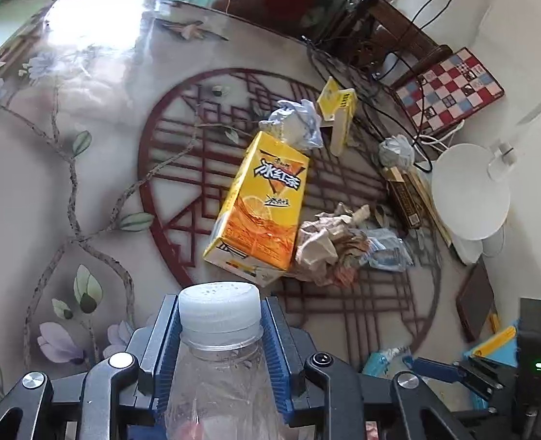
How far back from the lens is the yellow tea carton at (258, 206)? About 9.1 inches.
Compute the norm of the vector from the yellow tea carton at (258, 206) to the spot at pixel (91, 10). About 17.5 inches.
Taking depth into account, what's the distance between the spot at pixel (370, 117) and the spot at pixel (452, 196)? Approximately 8.4 inches.
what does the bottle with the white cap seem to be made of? it looks like it's made of clear plastic.
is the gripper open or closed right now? closed around a bottle
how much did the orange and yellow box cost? can't tell from the photo
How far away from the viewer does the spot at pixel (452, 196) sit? Looks like 17.3 inches.
